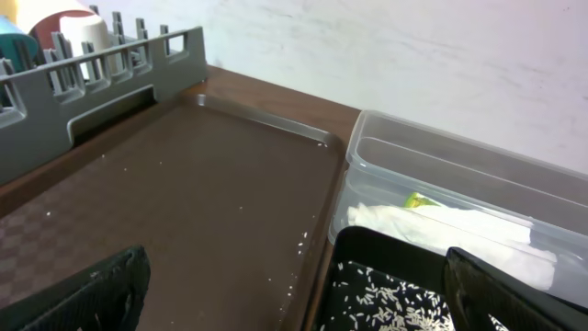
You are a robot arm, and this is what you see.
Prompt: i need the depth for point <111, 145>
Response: 37.6 centimetres.

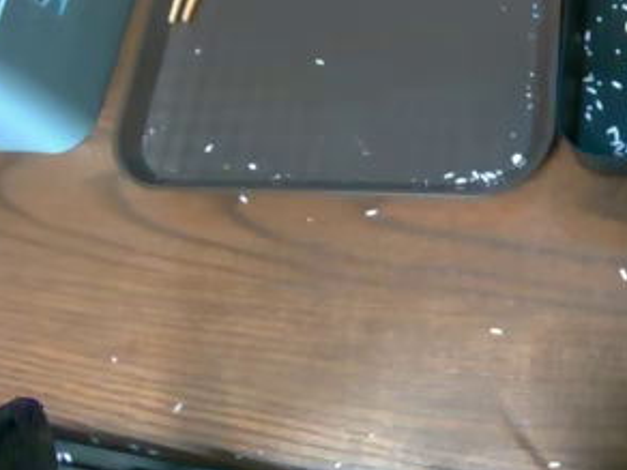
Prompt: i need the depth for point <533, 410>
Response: 35.2 centimetres.

